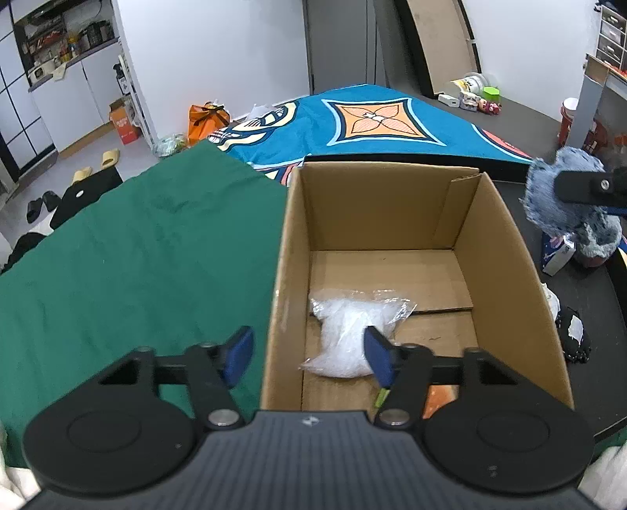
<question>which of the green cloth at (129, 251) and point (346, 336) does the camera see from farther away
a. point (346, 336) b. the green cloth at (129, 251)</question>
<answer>b.</answer>
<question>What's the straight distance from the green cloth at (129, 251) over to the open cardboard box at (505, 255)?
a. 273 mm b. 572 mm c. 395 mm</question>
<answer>c.</answer>
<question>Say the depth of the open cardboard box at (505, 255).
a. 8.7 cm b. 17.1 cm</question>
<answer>b.</answer>
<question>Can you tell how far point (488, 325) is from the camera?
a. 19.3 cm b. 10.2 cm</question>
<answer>a.</answer>
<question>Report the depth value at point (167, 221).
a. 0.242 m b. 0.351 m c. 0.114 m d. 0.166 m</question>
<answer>b.</answer>
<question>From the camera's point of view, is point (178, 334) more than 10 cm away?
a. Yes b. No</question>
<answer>a.</answer>
